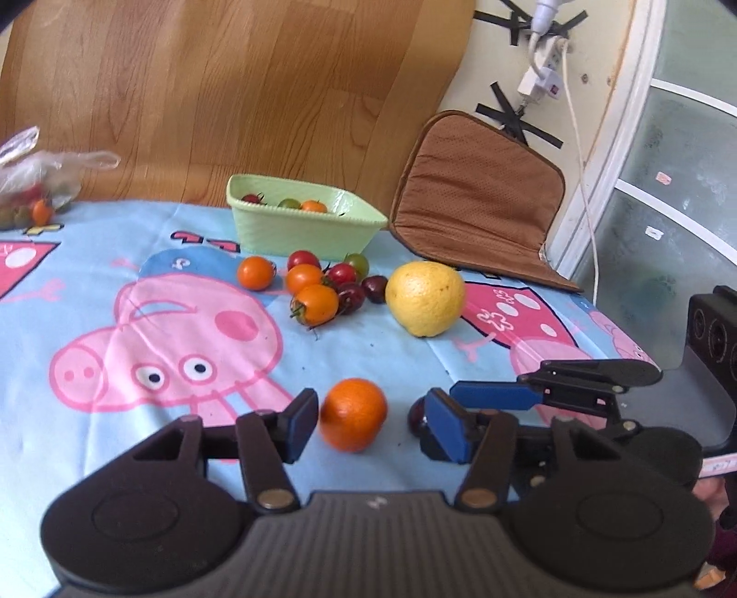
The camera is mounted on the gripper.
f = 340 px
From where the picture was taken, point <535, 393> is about 7.4 inches away.
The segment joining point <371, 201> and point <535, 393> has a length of 17.3 inches.
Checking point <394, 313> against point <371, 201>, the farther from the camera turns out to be point <371, 201>.
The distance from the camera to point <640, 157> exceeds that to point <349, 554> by 18.2 inches.
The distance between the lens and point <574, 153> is 23.4 inches.
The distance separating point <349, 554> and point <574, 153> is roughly 31.7 inches.
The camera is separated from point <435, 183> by 21.1 inches.
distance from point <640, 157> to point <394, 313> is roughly 26.8 inches
